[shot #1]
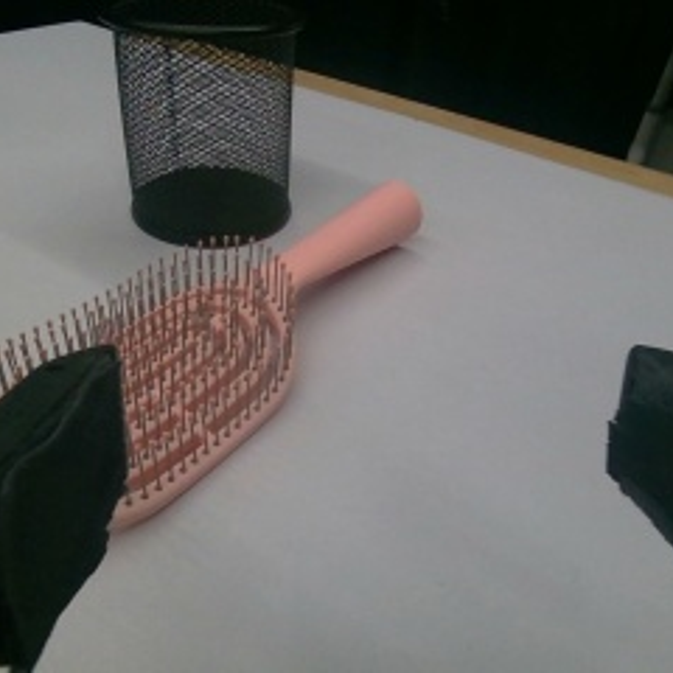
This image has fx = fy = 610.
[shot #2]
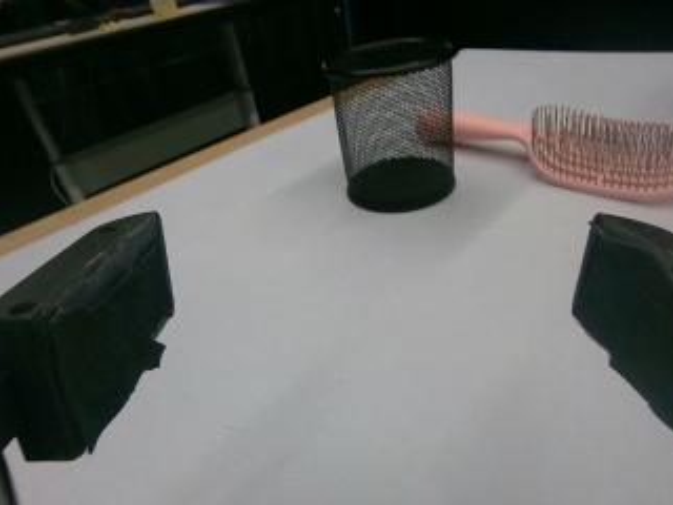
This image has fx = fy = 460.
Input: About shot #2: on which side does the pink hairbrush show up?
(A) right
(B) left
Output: (A) right
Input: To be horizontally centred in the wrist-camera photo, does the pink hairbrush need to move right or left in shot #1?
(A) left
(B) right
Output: (B) right
